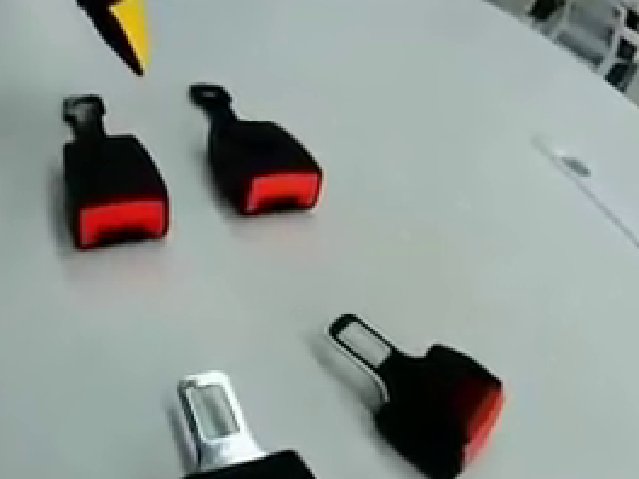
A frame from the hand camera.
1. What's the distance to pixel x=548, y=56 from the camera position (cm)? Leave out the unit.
94.6
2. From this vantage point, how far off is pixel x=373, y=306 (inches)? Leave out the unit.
11.2
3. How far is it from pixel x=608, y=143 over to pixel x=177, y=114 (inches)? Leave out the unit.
24.7
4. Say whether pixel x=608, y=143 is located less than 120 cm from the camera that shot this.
Yes.
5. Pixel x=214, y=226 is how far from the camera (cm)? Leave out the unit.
29.1
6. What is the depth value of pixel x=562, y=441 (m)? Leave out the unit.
0.256
